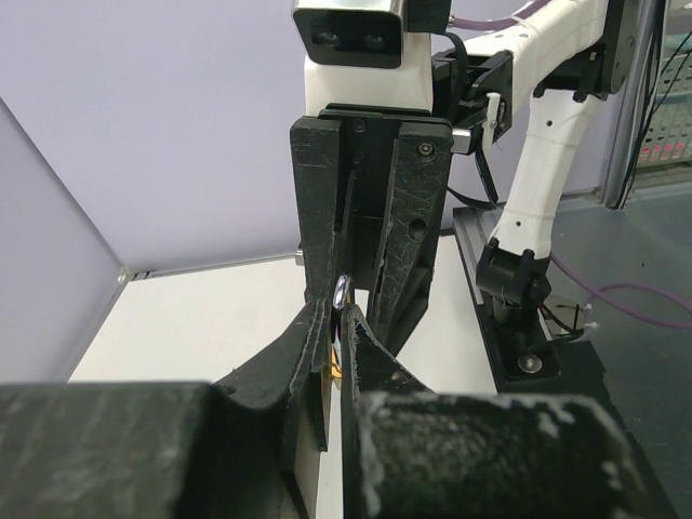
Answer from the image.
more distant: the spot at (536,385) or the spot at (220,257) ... The spot at (220,257).
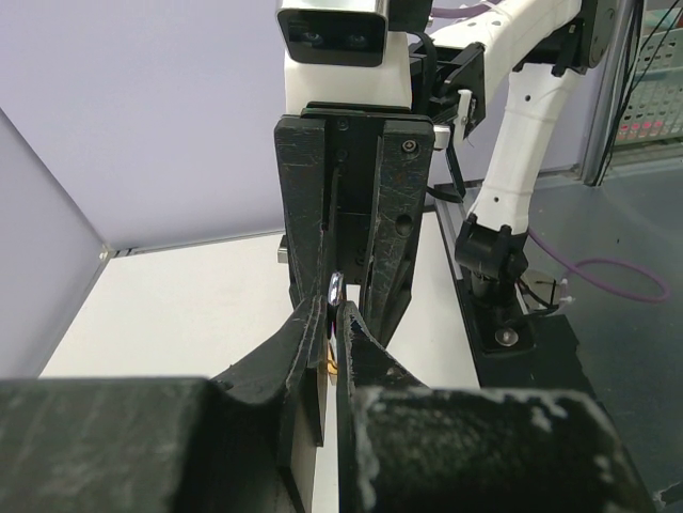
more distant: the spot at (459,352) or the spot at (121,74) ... The spot at (121,74).
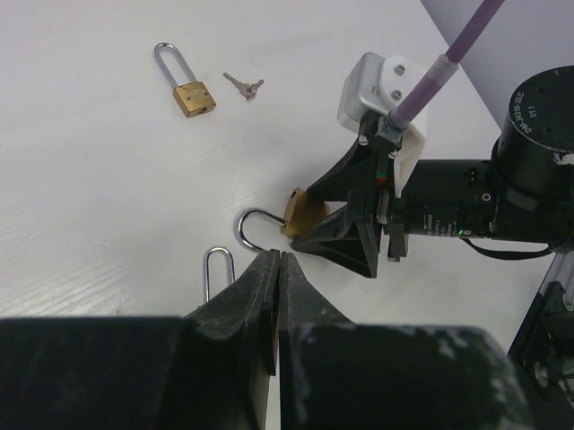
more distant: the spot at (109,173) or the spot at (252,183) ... The spot at (252,183).
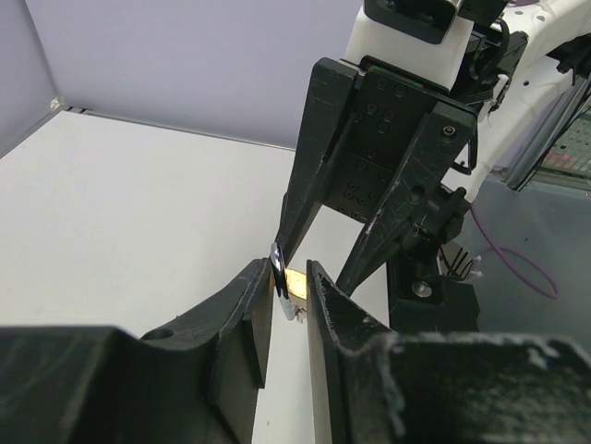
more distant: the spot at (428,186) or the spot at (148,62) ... The spot at (148,62).
